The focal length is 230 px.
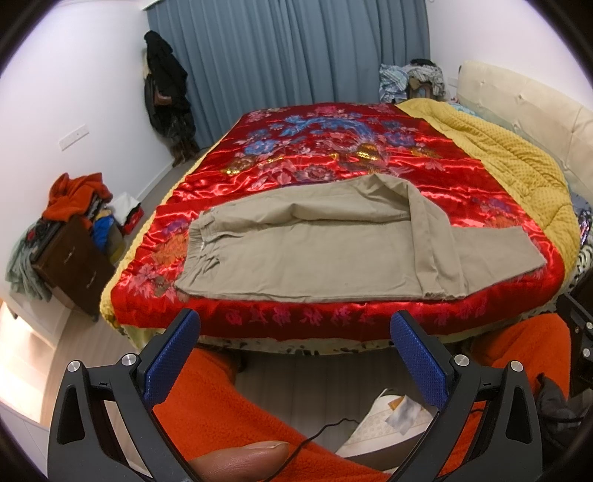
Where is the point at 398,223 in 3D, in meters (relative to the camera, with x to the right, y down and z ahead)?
(0.238, -0.050, 0.484)

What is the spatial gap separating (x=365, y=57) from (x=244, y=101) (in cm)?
142.3

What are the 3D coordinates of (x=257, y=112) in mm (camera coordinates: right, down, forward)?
(-305, -1091, 1632)

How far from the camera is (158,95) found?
1.657 metres

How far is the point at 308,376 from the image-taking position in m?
0.685

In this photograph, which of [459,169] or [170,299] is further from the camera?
[459,169]

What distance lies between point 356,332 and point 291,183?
0.446 m

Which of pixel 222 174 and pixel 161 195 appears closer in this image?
pixel 222 174

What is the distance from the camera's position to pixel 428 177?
62.9cm

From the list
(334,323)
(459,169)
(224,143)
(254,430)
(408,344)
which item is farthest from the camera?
(224,143)

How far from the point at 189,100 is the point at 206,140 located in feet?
1.986

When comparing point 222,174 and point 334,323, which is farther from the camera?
point 222,174

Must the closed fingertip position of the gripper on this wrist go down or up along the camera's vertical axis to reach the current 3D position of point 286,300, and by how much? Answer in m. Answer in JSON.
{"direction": "down", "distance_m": 0.056}

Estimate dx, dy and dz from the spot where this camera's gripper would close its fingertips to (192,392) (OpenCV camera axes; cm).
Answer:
(-13.6, 16.1, 10.5)

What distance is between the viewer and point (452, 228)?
0.448m

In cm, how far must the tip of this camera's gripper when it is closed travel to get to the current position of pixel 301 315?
26.3

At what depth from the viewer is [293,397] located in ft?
2.083

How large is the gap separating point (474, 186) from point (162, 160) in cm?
286.0

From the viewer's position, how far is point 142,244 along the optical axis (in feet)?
1.918

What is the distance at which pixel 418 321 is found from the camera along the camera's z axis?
344 mm

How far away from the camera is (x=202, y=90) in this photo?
207.7 centimetres

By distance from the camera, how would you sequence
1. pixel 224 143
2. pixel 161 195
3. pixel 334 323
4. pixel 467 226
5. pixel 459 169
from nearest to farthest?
pixel 334 323, pixel 467 226, pixel 459 169, pixel 224 143, pixel 161 195

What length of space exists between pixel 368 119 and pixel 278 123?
538 millimetres

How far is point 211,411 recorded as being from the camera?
217 millimetres

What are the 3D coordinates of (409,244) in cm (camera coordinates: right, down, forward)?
(24.0, -0.1, 43.3)

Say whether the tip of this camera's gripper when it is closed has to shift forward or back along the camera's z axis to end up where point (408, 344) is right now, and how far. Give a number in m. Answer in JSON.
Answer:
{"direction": "back", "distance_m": 0.045}

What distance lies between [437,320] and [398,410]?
18.4 cm
